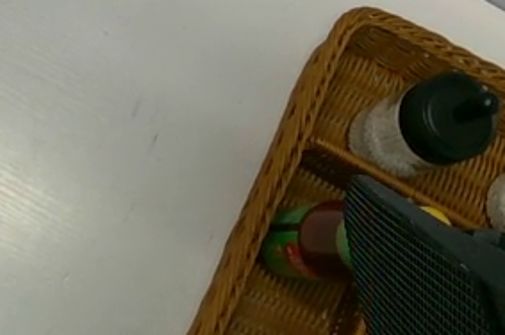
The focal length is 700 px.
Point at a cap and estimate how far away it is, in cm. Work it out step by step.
Pixel: (448, 114)
Endpoints: (405, 140), (494, 95)
Size in pixels = √((494 − 405)² + (140 − 95)²) = 100 px
Physical size ≈ 6.7 cm
Distance = focal length × physical size / size in pixels = 700 × 6.7 / 100 = 46.9 cm
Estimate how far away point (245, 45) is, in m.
0.576
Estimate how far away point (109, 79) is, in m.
0.544
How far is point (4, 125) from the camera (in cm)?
51.7
